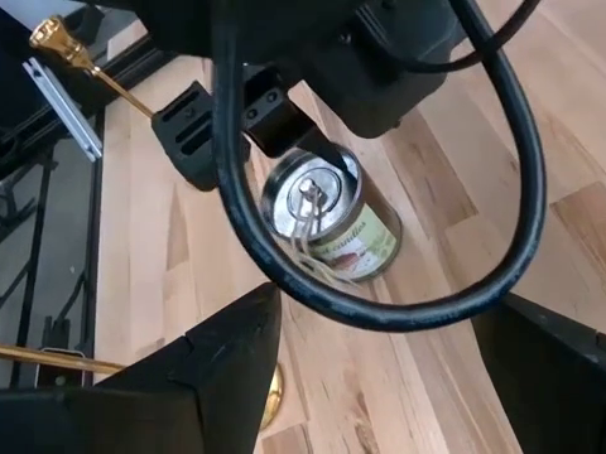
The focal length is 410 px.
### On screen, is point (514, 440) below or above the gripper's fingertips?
Point (514, 440) appears below the gripper's fingertips in the 2D image.

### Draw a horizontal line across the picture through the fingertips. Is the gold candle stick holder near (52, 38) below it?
No.

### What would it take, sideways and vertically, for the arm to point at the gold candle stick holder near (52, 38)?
Correction is 23.5 centimetres to the left and 8.2 centimetres up.

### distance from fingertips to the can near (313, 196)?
Close to 16.6 centimetres.

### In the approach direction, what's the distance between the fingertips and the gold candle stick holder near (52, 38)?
24.3 centimetres.

